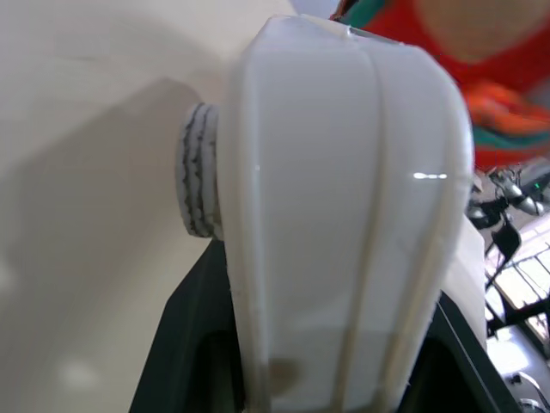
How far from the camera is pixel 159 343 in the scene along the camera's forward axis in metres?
0.06

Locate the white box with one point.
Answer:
(344, 206)

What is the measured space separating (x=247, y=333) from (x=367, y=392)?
2.4cm

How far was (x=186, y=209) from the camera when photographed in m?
0.06

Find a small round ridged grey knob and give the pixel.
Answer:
(198, 183)

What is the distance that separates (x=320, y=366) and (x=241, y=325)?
15 millimetres

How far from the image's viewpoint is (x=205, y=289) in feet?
0.22

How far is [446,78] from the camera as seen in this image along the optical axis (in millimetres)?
63

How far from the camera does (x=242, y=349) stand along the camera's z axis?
0.06 metres

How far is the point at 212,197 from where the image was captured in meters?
0.06

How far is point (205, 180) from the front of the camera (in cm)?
6.0

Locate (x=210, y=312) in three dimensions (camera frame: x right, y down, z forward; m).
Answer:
(-0.012, 0.019, 0.062)

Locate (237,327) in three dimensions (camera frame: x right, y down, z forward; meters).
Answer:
(-0.006, 0.020, 0.057)

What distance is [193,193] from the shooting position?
0.200ft
